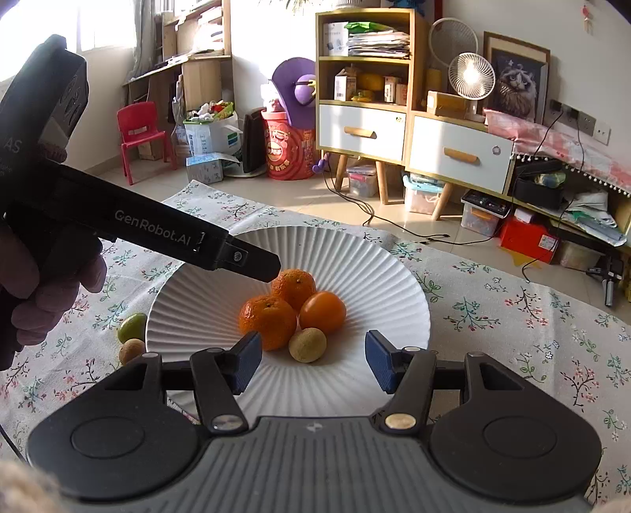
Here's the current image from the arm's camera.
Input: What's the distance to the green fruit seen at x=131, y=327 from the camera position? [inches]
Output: Roughly 8.4 inches from the viewpoint.
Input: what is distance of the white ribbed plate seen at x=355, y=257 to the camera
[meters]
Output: The depth is 0.264 meters.
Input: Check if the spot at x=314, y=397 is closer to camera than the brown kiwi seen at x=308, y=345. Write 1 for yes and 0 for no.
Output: 1
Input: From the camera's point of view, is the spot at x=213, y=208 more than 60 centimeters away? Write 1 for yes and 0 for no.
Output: 0
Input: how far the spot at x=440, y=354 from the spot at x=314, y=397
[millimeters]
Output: They're about 111 millimeters apart.
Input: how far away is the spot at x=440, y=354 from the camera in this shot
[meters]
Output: 0.212 meters, roughly.
